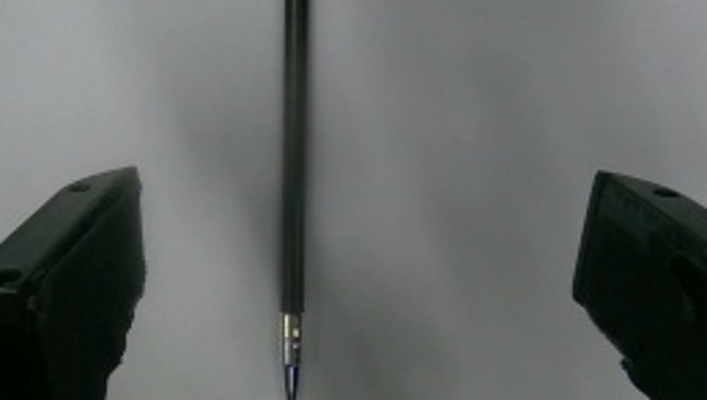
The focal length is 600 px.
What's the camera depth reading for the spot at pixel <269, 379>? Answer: 155mm
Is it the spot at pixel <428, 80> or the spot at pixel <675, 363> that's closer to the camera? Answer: The spot at pixel <675, 363>
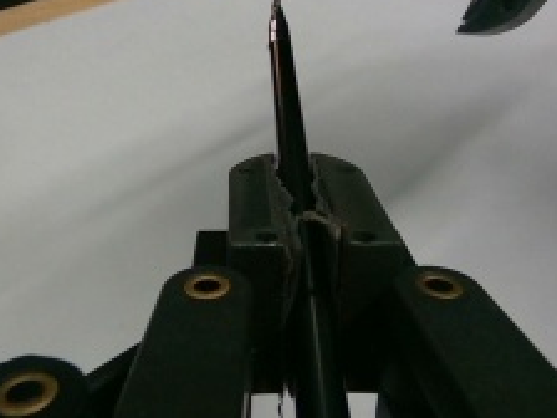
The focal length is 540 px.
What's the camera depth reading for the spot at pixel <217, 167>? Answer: 294mm
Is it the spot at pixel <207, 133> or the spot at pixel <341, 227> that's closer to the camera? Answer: The spot at pixel <341, 227>
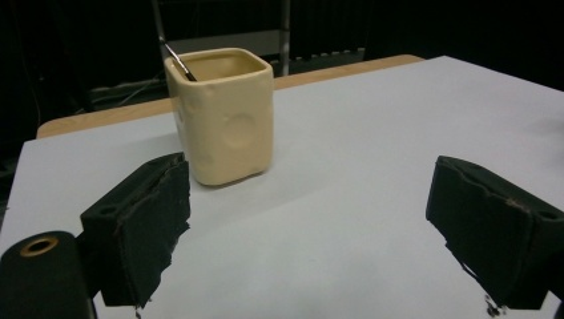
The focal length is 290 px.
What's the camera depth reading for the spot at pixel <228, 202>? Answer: 273mm
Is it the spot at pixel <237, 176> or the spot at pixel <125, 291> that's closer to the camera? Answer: The spot at pixel <125, 291>
